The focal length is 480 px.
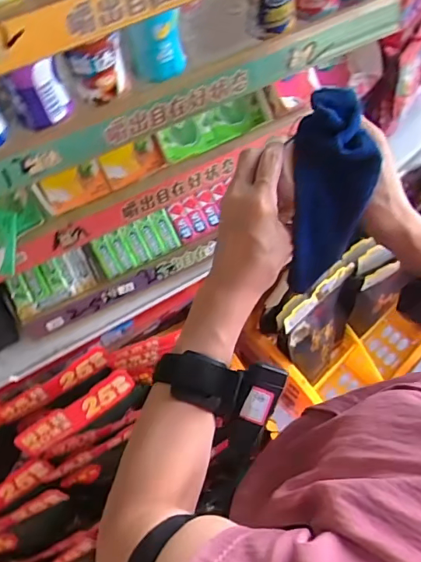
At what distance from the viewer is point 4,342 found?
2.014ft

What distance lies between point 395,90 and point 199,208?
0.339 meters

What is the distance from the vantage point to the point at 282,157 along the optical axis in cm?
37.1

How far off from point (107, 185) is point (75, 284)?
17.6cm

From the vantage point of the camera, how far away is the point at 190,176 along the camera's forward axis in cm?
55.7

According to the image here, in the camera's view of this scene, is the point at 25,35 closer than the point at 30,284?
Yes

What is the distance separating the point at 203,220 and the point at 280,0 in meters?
0.298

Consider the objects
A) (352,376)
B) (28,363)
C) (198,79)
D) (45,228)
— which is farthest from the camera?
(352,376)

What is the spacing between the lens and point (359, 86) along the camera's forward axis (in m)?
0.600

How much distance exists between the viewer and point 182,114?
45.4 centimetres

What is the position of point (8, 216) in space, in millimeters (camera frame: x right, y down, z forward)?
(-212, -67, 506)

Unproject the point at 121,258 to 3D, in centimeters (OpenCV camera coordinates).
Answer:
(-12.0, -3.0, 65.0)

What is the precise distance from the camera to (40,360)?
62.5cm

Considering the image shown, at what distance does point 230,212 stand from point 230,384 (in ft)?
0.415

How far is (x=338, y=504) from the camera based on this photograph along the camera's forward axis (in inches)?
7.84

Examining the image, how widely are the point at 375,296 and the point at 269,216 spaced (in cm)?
55.5

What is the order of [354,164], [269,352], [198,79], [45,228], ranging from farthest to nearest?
1. [269,352]
2. [45,228]
3. [198,79]
4. [354,164]

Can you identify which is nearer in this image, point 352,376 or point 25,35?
point 25,35

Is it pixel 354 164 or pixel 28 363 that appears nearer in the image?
pixel 354 164

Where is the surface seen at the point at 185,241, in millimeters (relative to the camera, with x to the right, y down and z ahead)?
(-35, -54, 667)

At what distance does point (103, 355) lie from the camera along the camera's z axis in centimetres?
66.6

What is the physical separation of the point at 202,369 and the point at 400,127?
0.645m

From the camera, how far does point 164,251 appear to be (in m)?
0.661
